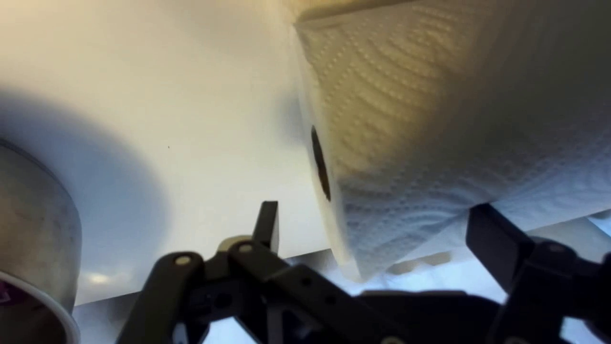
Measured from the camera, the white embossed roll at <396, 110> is 13cm away.
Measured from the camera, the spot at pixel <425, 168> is 14cm away.
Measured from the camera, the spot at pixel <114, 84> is 17cm away.
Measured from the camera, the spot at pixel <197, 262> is 11cm away.
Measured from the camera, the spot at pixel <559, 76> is 13cm away.
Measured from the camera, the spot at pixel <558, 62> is 13cm away.
